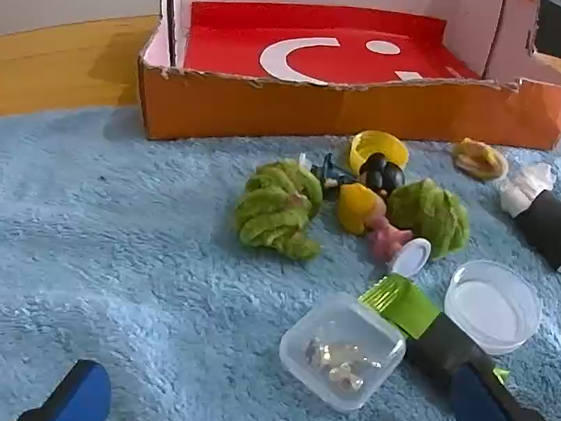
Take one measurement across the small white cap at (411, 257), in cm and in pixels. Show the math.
Physical size ~ 1.9 cm
Opposite edges: (397, 275), (426, 240)
Apparent size = sqrt((426 - 397)**2 + (275 - 240)**2) = 45 px
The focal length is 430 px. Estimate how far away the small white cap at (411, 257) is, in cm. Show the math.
Depth = focal length * physical size / apparent size = 430 * 1.9 / 45 = 18.2 cm
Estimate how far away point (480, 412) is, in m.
0.087
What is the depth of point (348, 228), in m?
0.189
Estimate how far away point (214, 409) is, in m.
0.124
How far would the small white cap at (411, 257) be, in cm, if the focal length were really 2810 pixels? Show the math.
Depth = focal length * physical size / apparent size = 2810 * 1.9 / 45 = 118.6 cm
